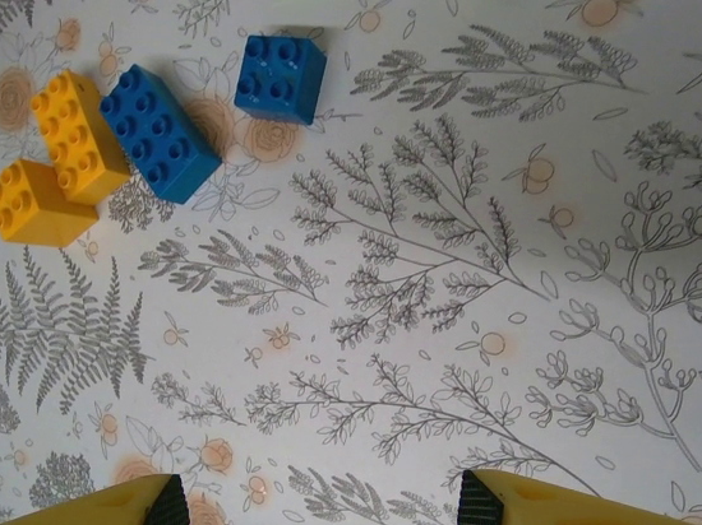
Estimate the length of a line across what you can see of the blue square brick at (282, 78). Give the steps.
Physical size ≈ 3.6 cm
Edge pixels: (241, 70), (321, 86)
Apparent size = √((321 − 241)² + (86 − 70)²) = 82 px
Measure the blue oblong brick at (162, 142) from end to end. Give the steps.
Physical size ≈ 6.4 cm
Edge pixels: (117, 83), (197, 188)
Apparent size = √((197 − 117)² + (188 − 83)²) = 132 px
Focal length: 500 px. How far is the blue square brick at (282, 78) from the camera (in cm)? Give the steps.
Depth = focal length × physical size ÷ apparent size = 500 × 3.6 ÷ 82 = 22.0 cm
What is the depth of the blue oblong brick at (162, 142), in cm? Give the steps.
Depth = focal length × physical size ÷ apparent size = 500 × 6.4 ÷ 132 = 24.2 cm
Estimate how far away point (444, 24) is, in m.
0.204
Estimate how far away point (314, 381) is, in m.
0.230
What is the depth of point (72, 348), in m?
0.291
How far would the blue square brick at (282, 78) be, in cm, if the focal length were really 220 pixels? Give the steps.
Depth = focal length × physical size ÷ apparent size = 220 × 3.6 ÷ 82 = 9.7 cm
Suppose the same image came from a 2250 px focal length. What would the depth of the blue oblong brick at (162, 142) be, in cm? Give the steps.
Depth = focal length × physical size ÷ apparent size = 2250 × 6.4 ÷ 132 = 109.1 cm
